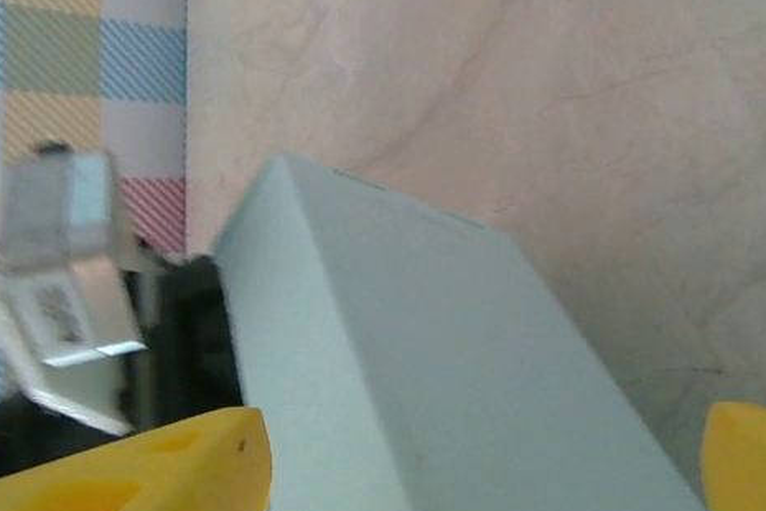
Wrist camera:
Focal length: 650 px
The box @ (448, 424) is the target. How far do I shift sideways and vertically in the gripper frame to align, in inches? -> It's 0.3 inches left and 1.1 inches down.
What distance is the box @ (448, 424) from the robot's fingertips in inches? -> It measures 1.6 inches.
